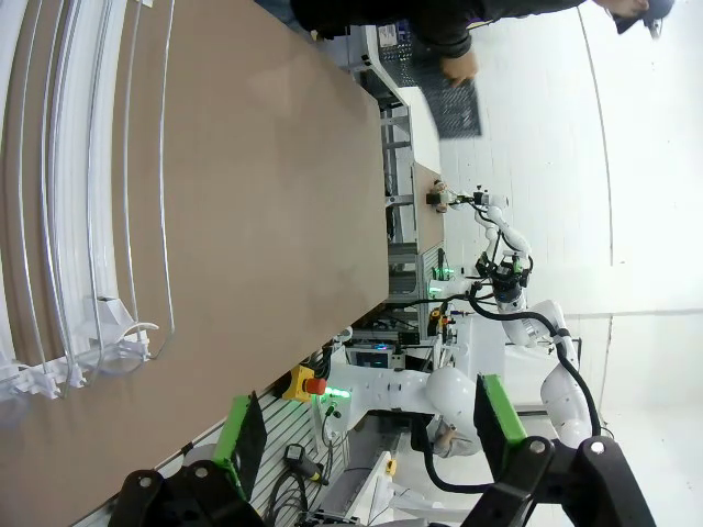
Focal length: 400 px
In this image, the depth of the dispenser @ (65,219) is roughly 26.4 centimeters.
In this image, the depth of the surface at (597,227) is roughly 360.0 centimeters.
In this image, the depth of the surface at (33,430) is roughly 22.5 centimeters.
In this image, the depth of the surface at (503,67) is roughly 376.4 centimeters.
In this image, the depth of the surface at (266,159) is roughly 56.9 centimeters.
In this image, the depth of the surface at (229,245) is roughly 49.2 centimeters.
